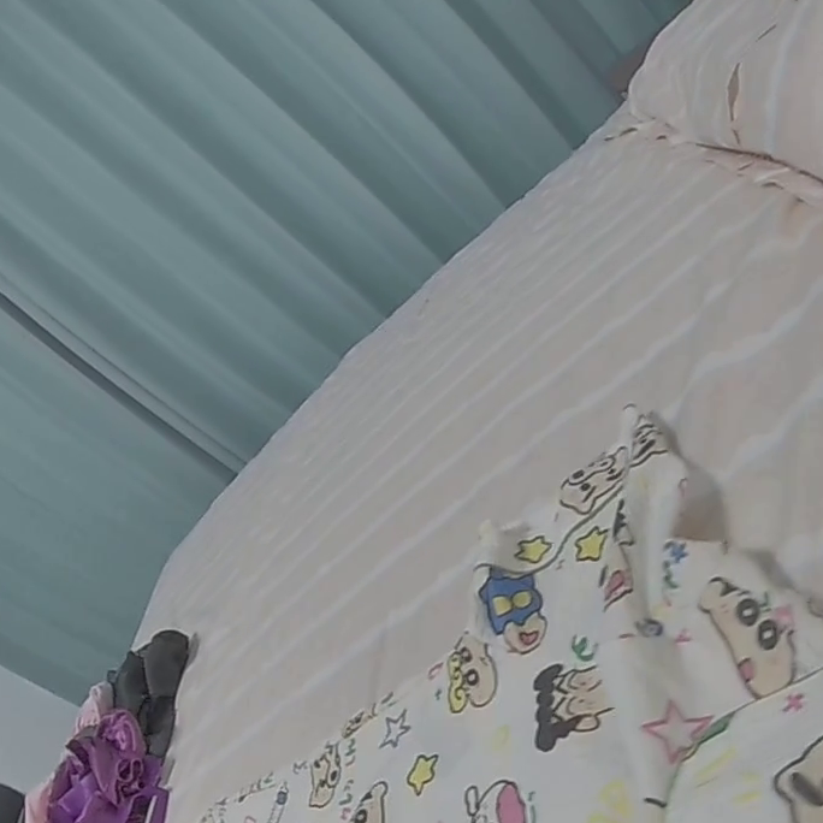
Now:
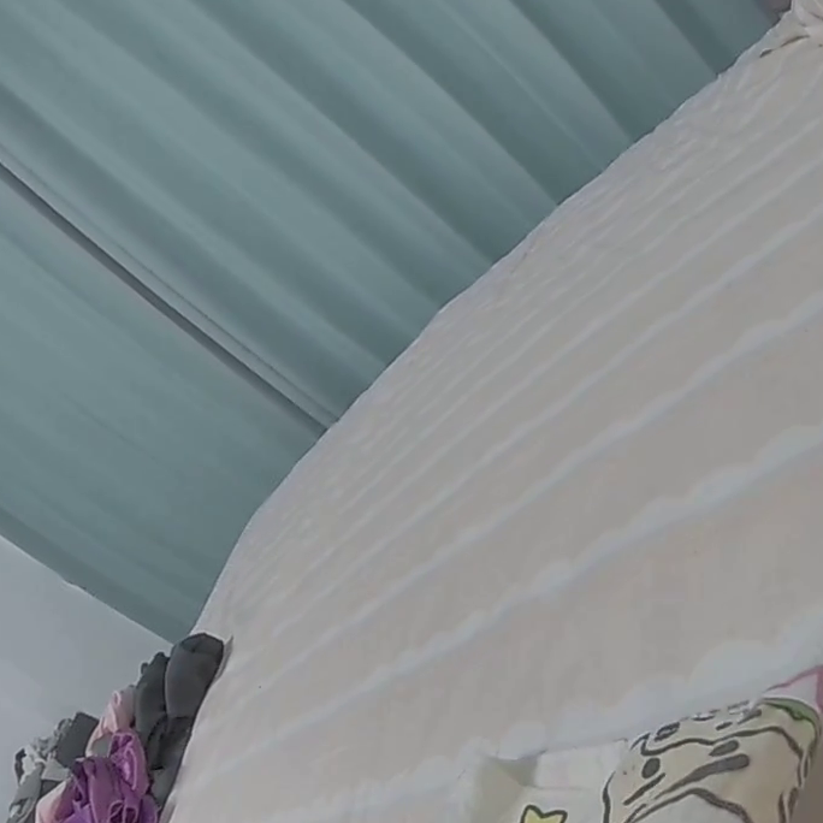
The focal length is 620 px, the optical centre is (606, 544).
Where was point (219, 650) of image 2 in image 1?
[186, 642]
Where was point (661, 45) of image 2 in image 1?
[522, 120]
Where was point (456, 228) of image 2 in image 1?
[347, 280]
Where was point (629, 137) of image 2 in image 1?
[501, 200]
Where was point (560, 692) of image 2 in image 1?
[523, 504]
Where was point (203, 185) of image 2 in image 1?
[117, 246]
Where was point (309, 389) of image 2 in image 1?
[216, 433]
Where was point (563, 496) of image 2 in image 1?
[503, 429]
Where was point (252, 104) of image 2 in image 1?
[165, 172]
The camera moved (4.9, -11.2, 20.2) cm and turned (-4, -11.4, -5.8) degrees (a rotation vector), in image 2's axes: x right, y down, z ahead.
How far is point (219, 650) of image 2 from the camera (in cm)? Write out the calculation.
Same point in image 1: (186, 642)
Lens distortion: too large to triangulate
Depth ≈ 75.3 cm
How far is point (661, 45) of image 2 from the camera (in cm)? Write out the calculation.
Same point in image 1: (522, 120)
Lens distortion: too large to triangulate
Depth ≈ 97.9 cm
